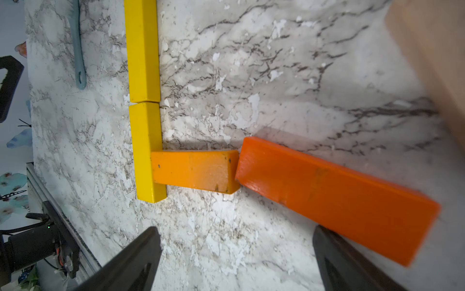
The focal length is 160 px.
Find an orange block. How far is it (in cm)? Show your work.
Pixel: (385, 215)
Endpoints: (318, 223), (345, 167)
Span in pixels = sqrt((345 - 318)^2 + (223 - 167)^2) = 62 px
Actual span: about 2.9 cm
Depth = focal length * actual span / span in pixels = 160 * 2.9 / 62 = 7.5 cm
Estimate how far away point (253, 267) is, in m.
0.125
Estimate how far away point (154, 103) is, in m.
0.159
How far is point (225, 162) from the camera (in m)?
0.112
